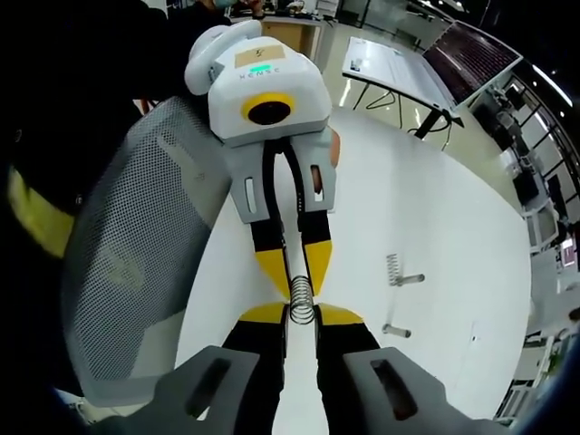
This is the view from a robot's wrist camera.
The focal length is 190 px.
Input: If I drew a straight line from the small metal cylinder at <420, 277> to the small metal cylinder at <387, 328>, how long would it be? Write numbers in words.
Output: Four inches.
